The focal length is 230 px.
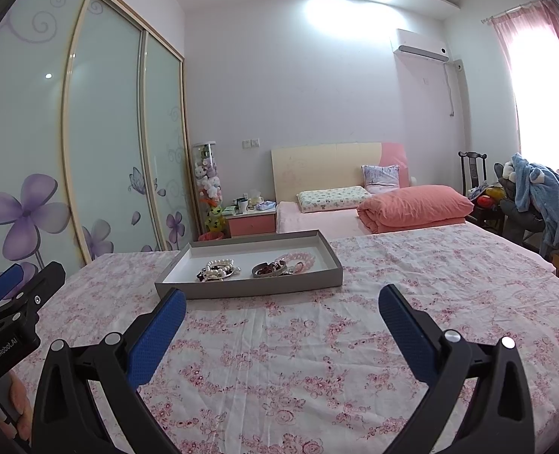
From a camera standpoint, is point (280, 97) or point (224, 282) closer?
point (224, 282)

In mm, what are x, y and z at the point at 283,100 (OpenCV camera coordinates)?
(33, -1306, 2154)

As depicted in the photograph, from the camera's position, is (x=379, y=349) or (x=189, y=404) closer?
(x=189, y=404)

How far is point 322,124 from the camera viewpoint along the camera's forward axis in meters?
2.23

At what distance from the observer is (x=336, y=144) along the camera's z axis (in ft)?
7.33

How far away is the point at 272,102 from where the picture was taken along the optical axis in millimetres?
2159

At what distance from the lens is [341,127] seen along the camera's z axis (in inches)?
87.78

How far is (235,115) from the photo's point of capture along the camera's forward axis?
2193mm

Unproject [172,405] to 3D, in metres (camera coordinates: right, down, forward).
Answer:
(-0.110, 0.184, 0.167)

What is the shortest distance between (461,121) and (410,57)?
108.3 centimetres

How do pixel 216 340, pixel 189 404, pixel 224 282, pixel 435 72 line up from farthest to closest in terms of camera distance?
pixel 435 72, pixel 224 282, pixel 216 340, pixel 189 404

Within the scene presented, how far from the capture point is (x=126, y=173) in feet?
4.13

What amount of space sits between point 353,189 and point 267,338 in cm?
209.1

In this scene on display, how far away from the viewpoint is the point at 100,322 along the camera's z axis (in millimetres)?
288

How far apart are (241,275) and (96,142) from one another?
1201 millimetres

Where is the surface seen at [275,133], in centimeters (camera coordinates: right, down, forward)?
(-4.3, -95.6, 225.3)

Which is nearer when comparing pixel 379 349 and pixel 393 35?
pixel 379 349

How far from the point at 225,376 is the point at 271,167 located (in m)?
2.28

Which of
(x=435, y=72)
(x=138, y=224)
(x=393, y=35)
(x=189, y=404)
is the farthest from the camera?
(x=435, y=72)

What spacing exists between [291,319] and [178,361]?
163 mm

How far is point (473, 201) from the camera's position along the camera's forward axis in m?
1.65

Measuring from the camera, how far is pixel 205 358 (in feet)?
0.79

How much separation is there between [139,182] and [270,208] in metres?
1.21
